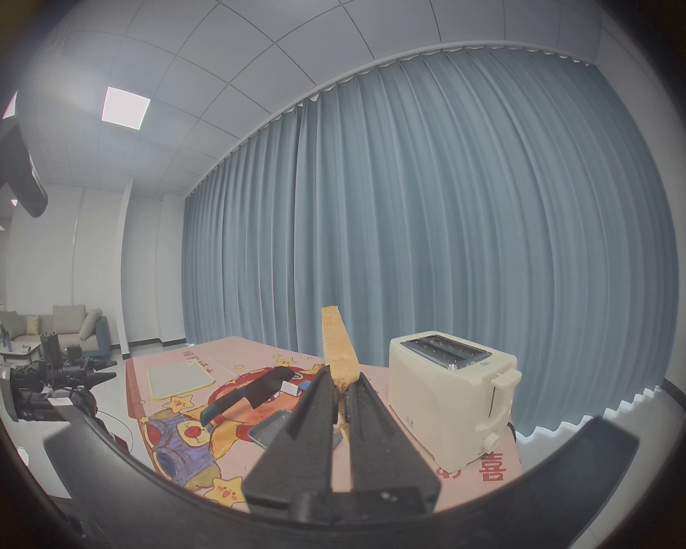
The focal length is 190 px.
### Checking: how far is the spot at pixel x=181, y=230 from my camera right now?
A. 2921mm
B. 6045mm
A.

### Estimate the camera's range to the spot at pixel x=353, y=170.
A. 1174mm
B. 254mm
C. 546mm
A.

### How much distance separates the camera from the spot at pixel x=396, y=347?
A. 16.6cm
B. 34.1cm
B.

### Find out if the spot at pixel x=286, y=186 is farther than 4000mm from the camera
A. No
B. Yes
A.

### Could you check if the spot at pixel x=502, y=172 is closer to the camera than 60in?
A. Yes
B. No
A.

